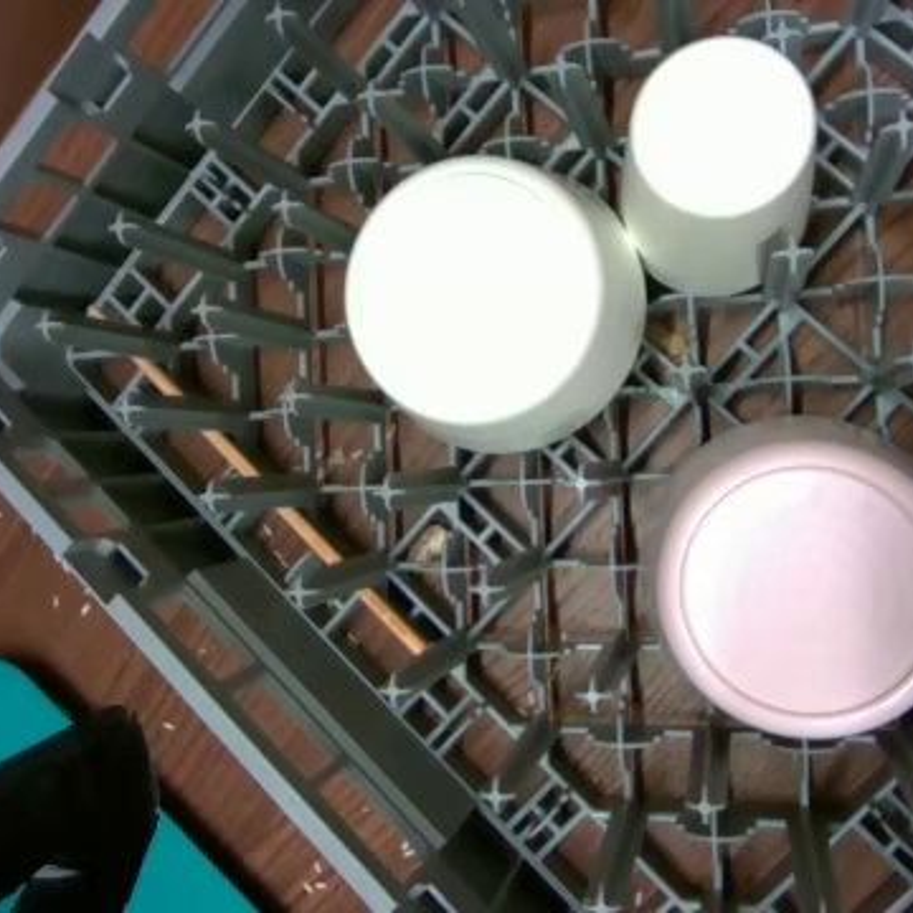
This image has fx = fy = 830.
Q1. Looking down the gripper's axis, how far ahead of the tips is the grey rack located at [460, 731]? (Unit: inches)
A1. approximately 8.8 inches

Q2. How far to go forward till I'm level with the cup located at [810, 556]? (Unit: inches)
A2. approximately 6.3 inches

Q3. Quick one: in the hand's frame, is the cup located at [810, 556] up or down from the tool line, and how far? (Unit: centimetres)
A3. down: 7.2 centimetres

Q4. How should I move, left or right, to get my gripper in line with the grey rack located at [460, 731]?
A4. left

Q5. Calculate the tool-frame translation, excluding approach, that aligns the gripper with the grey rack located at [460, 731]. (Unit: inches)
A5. left: 1.5 inches / down: 8.2 inches

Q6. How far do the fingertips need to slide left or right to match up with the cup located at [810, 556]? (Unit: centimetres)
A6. right: 8.8 centimetres

